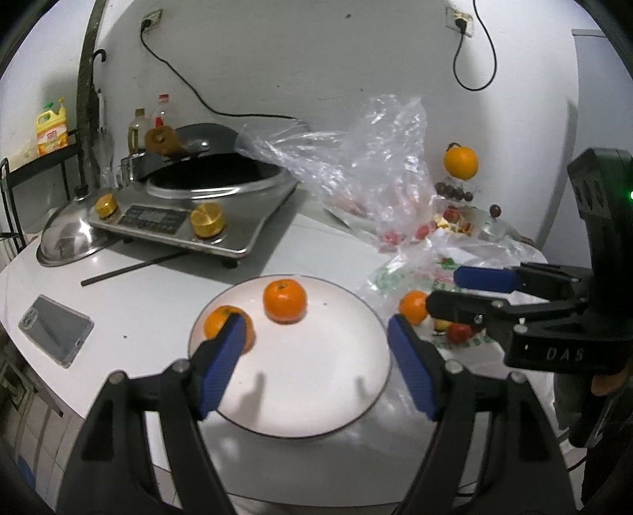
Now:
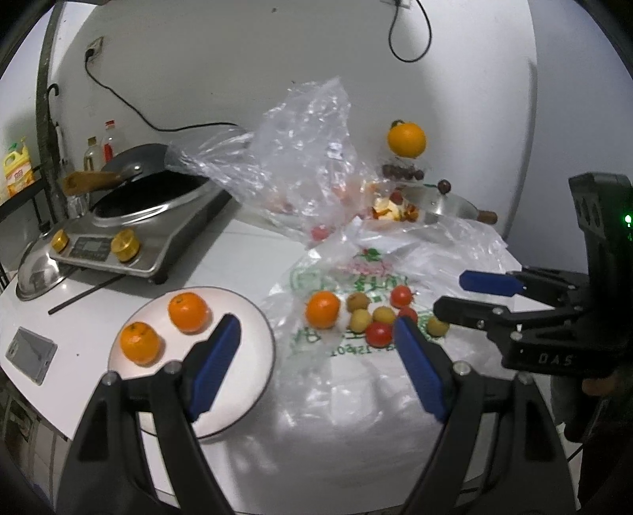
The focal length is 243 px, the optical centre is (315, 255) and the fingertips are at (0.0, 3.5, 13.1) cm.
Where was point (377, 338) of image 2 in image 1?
[457, 336]
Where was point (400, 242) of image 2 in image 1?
[471, 255]
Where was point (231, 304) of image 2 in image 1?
[331, 296]
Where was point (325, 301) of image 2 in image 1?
[420, 300]
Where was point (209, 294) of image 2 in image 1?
[308, 284]
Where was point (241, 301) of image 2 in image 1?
[343, 294]
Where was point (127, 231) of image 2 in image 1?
[213, 205]
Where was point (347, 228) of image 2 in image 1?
[431, 237]
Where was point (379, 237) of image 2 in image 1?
[455, 249]
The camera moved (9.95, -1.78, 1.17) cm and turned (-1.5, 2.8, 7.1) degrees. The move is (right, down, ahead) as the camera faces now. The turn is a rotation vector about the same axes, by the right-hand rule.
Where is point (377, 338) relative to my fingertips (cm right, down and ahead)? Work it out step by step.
Same point in image 1: (457, 336)
Lens distortion: too large to triangulate
Estimated depth ≈ 22.7 cm
Right of the camera ≈ 6.2 cm
Down from the camera ≈ 8.3 cm
From the fingertips = (right, down, depth) - fingertips = (6.2, 8.3, 22.7) - (0.0, 3.5, 13.1) = (6.2, 4.8, 9.6) cm
If I closed now, would that point be between the fingertips? no
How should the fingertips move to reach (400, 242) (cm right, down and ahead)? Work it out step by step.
Same point in image 1: (471, 255)
Lens distortion: too large to triangulate
Estimated depth ≈ 30.1 cm
Right of the camera ≈ 11.1 cm
Down from the camera ≈ -1.7 cm
From the fingertips = (right, down, depth) - fingertips = (11.1, -1.7, 30.1) - (0.0, 3.5, 13.1) = (11.1, -5.2, 17.0) cm
If I closed now, would that point be between the fingertips? no
